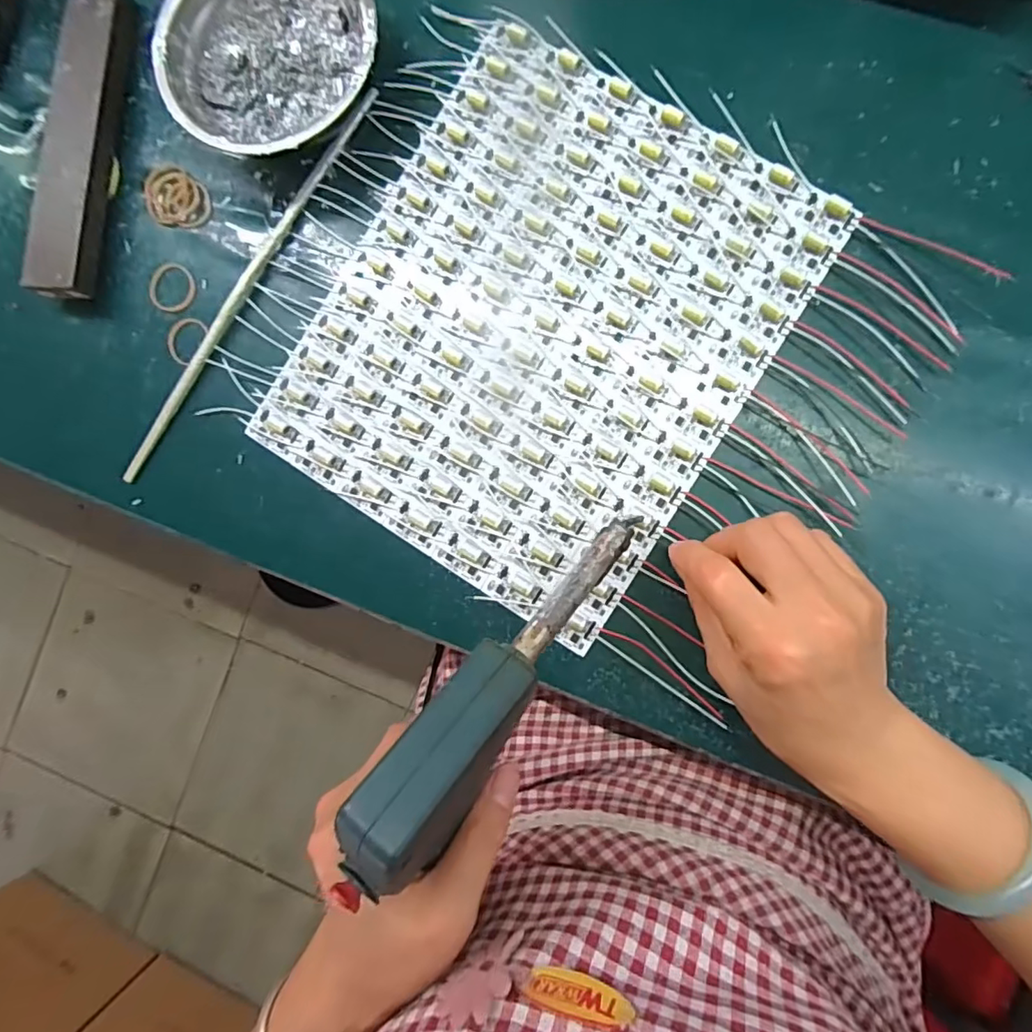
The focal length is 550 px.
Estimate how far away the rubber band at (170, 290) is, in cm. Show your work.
Opposite edges: (172, 262), (172, 314)
True span ≈ 3.3 cm
Apparent span = 314 - 262 = 52 px
Distance from the camera = focal length × true span / apparent span = 550 × 3.3 / 52 = 34.9 cm
